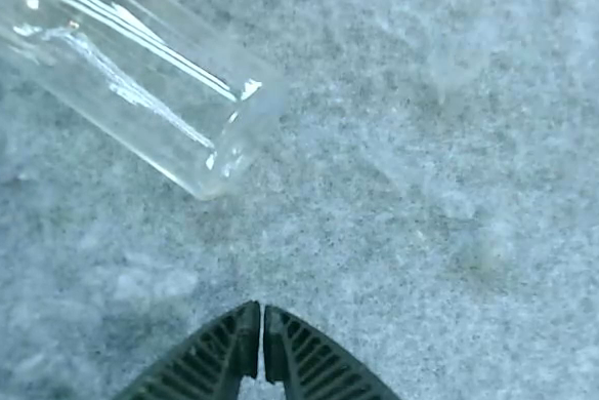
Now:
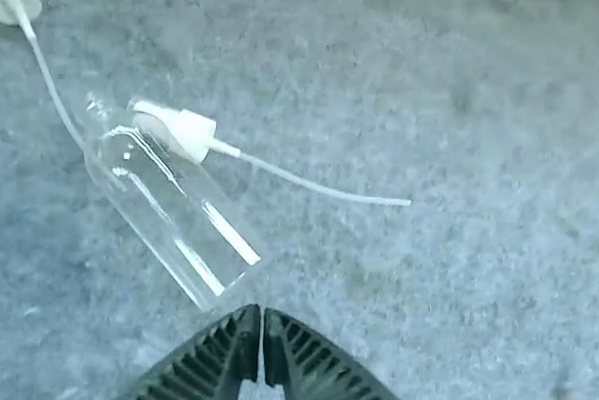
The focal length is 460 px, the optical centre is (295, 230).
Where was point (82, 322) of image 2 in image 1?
[40, 261]
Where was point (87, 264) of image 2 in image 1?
[22, 176]
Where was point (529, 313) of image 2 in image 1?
out of view
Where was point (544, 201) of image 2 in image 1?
out of view
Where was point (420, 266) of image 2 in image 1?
[521, 64]
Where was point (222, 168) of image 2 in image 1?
out of view
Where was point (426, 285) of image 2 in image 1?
[537, 90]
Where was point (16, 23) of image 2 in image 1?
out of view
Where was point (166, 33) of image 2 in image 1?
out of view
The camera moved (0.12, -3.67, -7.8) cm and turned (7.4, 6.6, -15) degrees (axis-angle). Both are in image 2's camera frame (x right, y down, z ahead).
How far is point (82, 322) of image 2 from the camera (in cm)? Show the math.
Same point in image 1: (40, 261)
Lens distortion: small
With the camera's turn undone = (40, 261) rotated by (-7.4, -6.6, 15) degrees = (-44, 245)
Parallax in x = -44 - 82 = -126 px
Pixels from centre = -44 - 295 = -339 px
Depth = (focal length * move right - pixels from centre * move ahead) / parallax = (460 * 0.12 - (-339) * (-7.8)) / (-126) = (55.2 - 2644.2) / (-126) = -2589 / (-126) = 20.5 cm
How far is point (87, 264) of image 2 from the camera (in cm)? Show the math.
Same point in image 1: (22, 176)
Lens distortion: small
With the camera's turn undone = (22, 176) rotated by (-7.4, -6.6, 15) degrees = (-31, 153)
Parallax in x = -31 - 87 = -118 px
Pixels from centre = -31 - 295 = -326 px
Depth = (focal length * move right - pixels from centre * move ahead) / parallax = (460 * 0.12 - (-326) * (-7.8)) / (-118) = (55.2 - 2542.8) / (-118) = -2487.6 / (-118) = 21.1 cm
